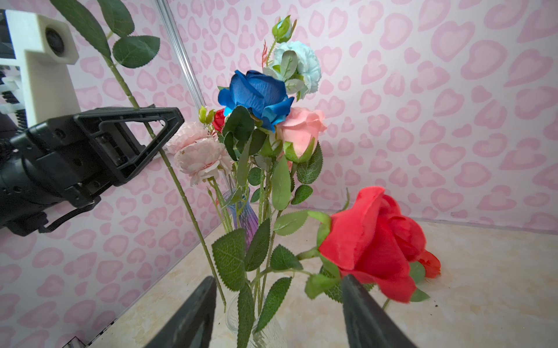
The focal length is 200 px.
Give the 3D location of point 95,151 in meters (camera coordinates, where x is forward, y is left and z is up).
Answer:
(0.177, 0.165, 0.020)

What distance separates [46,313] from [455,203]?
1.216 m

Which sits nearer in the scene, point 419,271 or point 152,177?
point 419,271

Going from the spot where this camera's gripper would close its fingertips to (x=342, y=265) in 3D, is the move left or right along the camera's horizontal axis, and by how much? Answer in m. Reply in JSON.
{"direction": "right", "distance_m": 0.036}

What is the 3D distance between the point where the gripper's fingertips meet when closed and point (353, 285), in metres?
0.036

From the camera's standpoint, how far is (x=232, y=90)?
19.6 centimetres

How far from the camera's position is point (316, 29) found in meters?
0.578

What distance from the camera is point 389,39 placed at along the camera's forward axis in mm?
499

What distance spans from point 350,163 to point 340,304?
41.0cm

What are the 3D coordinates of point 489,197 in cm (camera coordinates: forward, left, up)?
(51.9, -56.6, -5.5)

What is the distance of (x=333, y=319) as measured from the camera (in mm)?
437

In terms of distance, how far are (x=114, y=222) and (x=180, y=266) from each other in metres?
0.271

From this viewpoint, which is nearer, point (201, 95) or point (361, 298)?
point (361, 298)

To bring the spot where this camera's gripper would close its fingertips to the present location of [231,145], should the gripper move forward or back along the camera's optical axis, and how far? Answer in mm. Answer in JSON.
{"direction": "forward", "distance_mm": 108}

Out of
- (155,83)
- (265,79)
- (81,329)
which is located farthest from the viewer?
(155,83)

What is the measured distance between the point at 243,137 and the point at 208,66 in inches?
31.00

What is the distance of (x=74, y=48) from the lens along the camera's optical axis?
0.605ft

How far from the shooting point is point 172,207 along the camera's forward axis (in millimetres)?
844

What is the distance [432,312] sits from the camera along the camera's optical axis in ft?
1.294

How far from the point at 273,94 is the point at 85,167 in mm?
179

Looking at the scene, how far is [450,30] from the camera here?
0.437 m

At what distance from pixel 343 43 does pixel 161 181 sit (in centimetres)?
80.8

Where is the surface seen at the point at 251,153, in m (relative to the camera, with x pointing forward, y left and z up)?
(0.235, 0.031, 0.024)

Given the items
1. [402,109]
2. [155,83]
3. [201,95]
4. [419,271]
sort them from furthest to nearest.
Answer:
[201,95], [155,83], [402,109], [419,271]

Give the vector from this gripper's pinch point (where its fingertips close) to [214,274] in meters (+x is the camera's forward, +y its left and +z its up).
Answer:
(0.281, 0.120, -0.129)

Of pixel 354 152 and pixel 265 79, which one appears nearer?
pixel 265 79

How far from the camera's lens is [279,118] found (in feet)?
0.677
